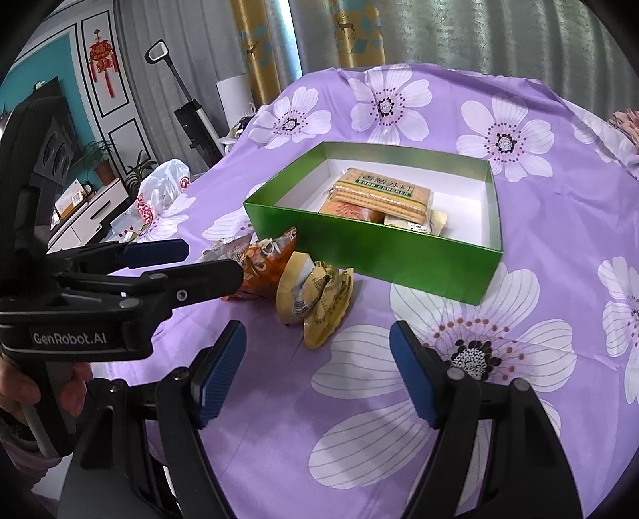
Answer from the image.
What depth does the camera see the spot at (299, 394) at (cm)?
17.1

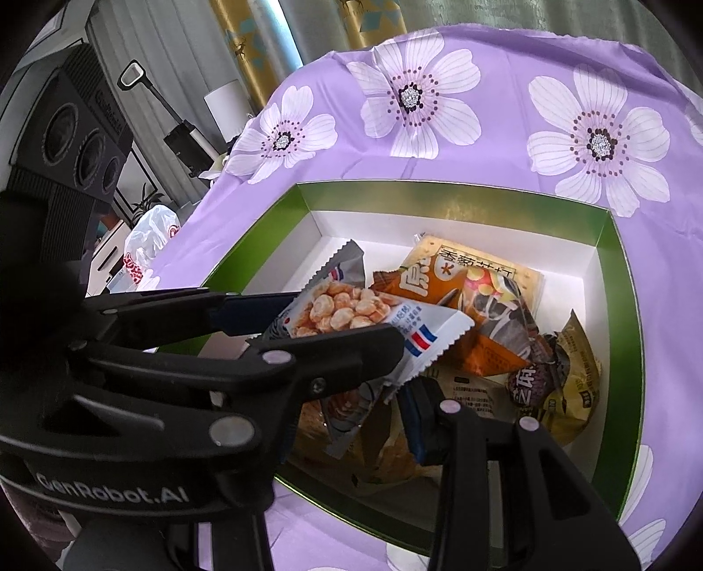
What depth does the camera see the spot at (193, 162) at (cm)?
103.9

